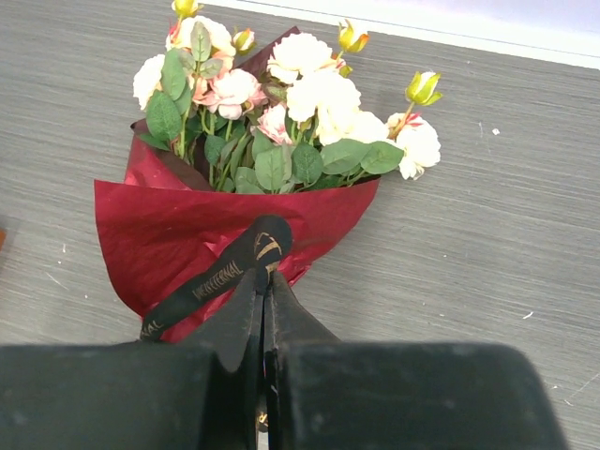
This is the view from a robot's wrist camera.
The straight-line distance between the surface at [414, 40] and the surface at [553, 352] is 39.2 cm.
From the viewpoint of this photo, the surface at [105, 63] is 52.8 cm away.
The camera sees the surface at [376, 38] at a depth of 52.5 cm.
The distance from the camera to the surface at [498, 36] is 51.2 cm.
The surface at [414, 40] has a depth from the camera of 52.2 cm.
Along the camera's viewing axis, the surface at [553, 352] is 42.9 cm out.
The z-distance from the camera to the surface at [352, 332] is 43.8 cm.
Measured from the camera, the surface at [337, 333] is 43.8 cm away.
